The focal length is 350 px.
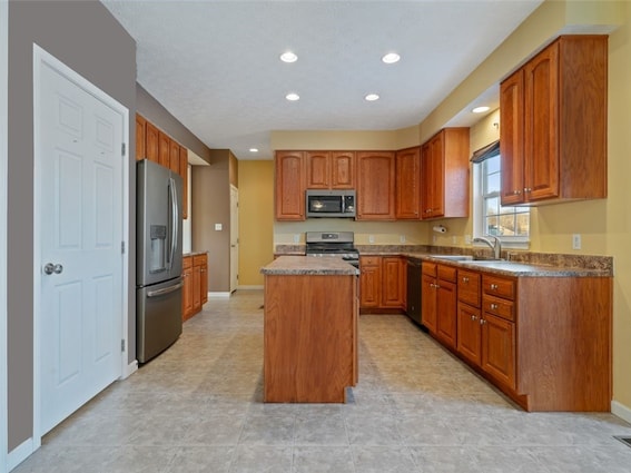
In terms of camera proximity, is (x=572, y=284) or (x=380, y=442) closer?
(x=380, y=442)

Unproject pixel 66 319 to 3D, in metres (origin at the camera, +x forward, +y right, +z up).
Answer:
(2.05, -1.49, -0.50)

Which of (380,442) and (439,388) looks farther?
(439,388)

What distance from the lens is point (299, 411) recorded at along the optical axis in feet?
7.36

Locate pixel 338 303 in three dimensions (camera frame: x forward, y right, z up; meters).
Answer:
(2.36, 0.16, -0.45)

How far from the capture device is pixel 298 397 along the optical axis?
2.35m

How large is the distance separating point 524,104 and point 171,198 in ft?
10.3

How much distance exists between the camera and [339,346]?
2.36m

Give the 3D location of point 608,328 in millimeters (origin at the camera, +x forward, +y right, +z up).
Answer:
(2225, 1830, -578)

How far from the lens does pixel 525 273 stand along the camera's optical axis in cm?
225

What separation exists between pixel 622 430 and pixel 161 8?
12.9ft

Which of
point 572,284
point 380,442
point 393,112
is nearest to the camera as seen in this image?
point 380,442

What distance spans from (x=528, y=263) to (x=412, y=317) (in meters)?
1.86

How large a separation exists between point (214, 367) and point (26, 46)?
251cm

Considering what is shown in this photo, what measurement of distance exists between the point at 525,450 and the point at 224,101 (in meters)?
4.10

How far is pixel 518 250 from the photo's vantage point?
3.17 meters

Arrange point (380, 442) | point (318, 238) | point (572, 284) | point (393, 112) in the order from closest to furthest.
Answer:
point (380, 442)
point (572, 284)
point (393, 112)
point (318, 238)

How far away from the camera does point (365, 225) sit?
563cm

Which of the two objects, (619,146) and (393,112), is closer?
(619,146)

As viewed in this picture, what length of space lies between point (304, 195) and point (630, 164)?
3.79 metres

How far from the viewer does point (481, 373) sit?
9.43 feet

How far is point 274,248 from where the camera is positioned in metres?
5.58

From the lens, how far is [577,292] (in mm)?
2253
